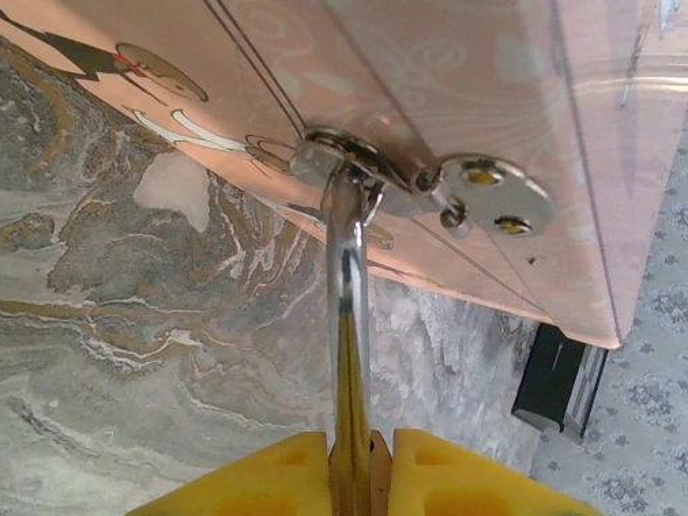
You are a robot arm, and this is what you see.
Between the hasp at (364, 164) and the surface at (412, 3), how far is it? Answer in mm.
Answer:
27 mm
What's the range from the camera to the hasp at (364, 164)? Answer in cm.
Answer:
6.6 cm
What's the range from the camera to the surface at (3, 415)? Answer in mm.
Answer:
98 mm
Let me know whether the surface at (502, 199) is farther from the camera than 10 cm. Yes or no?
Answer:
no
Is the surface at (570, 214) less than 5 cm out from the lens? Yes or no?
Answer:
no
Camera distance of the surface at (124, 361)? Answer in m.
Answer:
0.118 m
